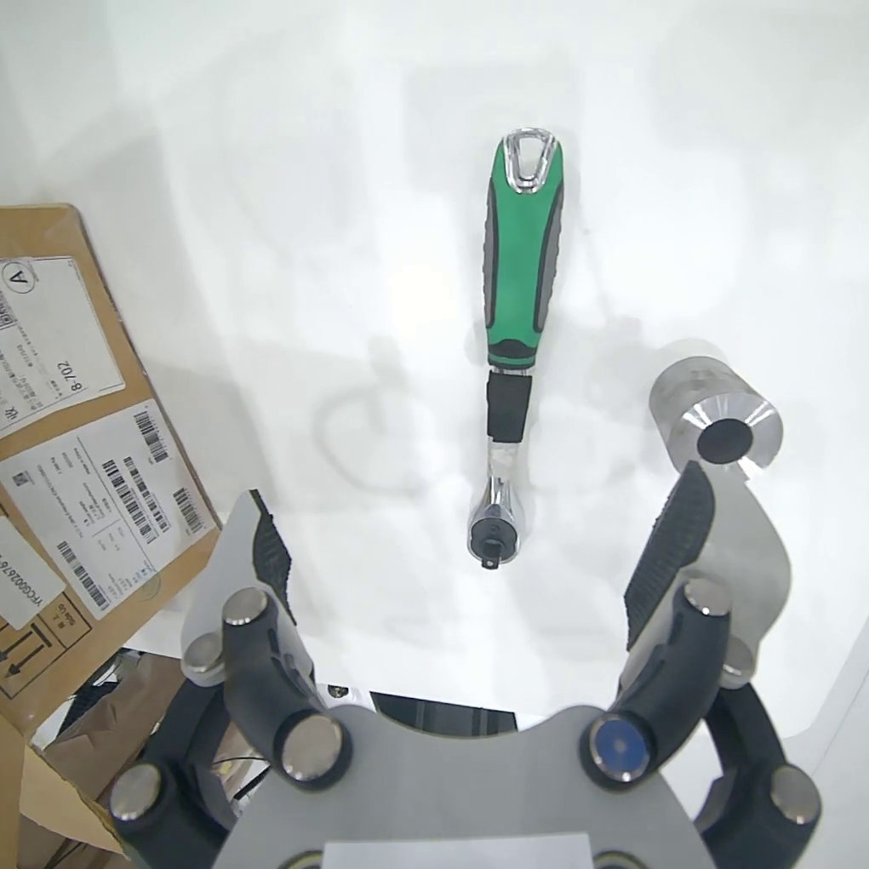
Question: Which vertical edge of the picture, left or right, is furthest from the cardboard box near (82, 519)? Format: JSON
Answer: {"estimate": "right"}

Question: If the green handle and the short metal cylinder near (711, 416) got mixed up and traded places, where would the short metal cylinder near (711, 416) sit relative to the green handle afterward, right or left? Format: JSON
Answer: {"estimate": "left"}

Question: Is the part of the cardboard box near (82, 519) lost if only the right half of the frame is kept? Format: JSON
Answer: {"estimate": "yes"}

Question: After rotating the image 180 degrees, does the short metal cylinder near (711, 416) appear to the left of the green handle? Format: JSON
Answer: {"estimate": "yes"}

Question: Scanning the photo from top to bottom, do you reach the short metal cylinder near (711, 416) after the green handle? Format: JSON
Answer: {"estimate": "yes"}

